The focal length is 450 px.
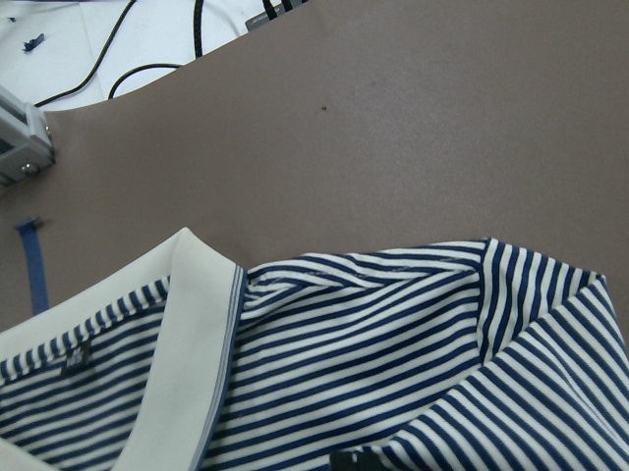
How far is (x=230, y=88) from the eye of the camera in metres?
0.274

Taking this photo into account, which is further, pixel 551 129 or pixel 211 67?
pixel 211 67

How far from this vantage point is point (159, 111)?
0.918ft

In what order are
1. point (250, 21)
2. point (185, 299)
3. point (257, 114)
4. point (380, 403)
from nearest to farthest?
point (380, 403) → point (185, 299) → point (257, 114) → point (250, 21)

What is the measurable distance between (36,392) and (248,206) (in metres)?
0.140

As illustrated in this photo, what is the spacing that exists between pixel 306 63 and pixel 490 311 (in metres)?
0.174

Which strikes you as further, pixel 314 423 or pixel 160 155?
pixel 160 155

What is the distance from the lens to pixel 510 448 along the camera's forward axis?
6.39 inches

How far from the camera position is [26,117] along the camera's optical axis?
0.262 meters

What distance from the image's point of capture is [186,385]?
0.206 meters

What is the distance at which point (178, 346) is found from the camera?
213 mm

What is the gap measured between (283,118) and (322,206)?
0.061 metres

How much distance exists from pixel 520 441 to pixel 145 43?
0.466 metres

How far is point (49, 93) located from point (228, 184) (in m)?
0.329

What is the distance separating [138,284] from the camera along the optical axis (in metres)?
0.230

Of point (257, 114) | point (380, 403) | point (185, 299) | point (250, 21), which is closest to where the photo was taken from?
point (380, 403)

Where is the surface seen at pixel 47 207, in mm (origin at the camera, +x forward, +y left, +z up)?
(271, 160, 16)

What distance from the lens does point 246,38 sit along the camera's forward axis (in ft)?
0.939

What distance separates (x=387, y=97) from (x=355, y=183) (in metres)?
0.054

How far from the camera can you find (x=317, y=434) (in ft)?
0.633

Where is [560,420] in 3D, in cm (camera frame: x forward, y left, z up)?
(16.5, -8.9, -6.8)

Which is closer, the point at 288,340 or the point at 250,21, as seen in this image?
the point at 288,340

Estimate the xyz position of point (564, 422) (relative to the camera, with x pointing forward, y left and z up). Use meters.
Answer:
(0.165, -0.090, -0.069)
